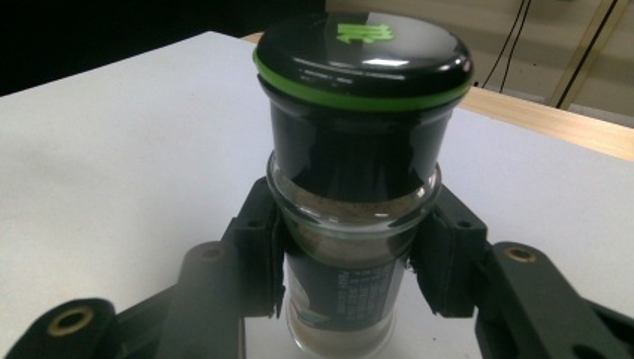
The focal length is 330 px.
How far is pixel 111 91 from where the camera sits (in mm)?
326

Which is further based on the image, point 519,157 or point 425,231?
point 519,157

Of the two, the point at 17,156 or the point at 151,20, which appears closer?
the point at 17,156

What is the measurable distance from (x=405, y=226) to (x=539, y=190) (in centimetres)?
19.0

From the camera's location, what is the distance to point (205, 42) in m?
0.432

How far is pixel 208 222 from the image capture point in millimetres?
194

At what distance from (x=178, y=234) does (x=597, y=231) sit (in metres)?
0.240

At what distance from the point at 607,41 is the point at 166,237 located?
4.625ft

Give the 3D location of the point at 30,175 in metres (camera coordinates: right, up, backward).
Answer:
(-0.201, 0.002, -0.227)

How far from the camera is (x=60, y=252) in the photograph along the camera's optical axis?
0.583 feet

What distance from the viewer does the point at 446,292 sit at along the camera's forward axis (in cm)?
7.4

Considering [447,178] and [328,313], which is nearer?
[328,313]

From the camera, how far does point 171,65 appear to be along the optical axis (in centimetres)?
37.5

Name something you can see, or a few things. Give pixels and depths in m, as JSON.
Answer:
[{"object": "jar", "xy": [359, 172], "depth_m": 0.059}]

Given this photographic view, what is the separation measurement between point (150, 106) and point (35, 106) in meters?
0.109

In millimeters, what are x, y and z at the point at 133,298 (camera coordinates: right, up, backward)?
(-89, -58, -157)

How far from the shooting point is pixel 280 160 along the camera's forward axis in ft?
0.224

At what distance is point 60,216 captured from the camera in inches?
7.79
